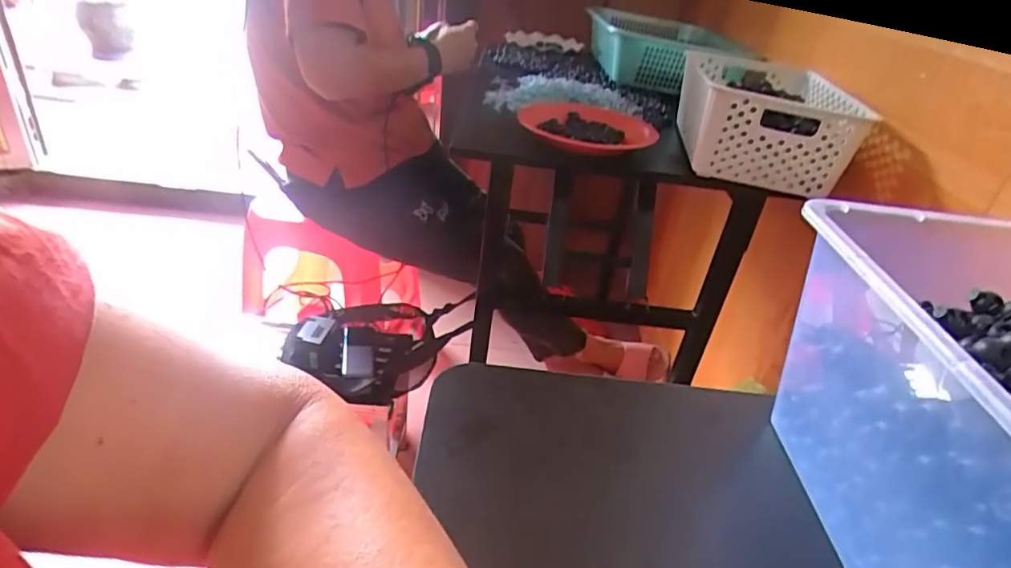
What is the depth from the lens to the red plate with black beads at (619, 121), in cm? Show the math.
Edges: (516, 116), (658, 139)
True size across the line of sight ≈ 22.3 cm
Apparent size = √((658 - 516)² + (139 - 116)²) = 144 px
Focal length ≈ 590 px
Depth = focal length · true size / apparent size = 590 · 22.3 / 144 = 91.4 cm
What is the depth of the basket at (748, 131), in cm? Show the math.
Edges: (683, 79), (882, 119)
True size across the line of sight ≈ 30.9 cm
Apparent size = √((882 - 683)² + (119 - 79)²) = 203 px
Depth = focal length · true size / apparent size = 590 · 30.9 / 203 = 89.8 cm
